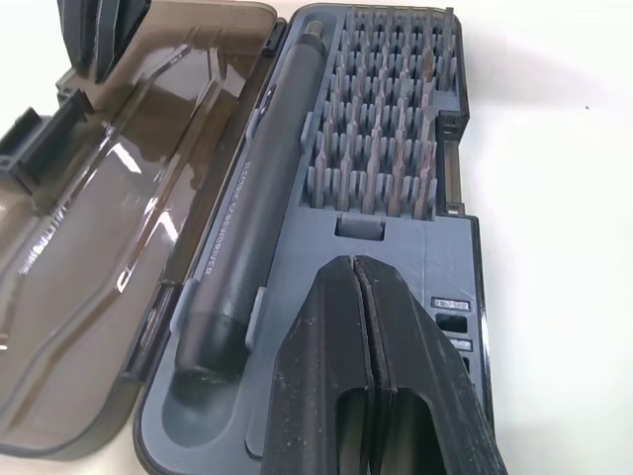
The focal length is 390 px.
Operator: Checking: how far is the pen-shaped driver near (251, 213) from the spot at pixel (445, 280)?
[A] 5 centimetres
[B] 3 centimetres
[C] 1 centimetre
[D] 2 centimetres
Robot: [A]
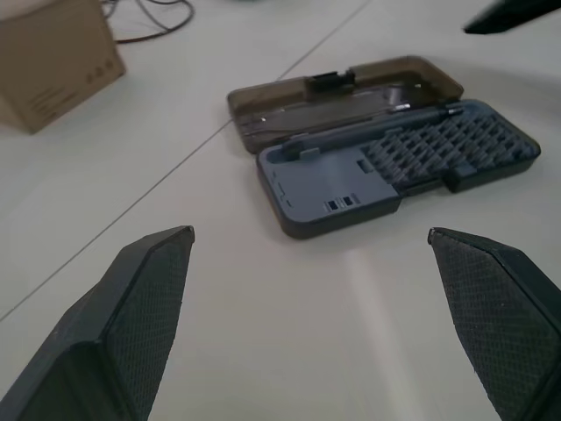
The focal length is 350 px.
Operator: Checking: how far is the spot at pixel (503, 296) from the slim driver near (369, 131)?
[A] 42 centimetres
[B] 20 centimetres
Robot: [B]
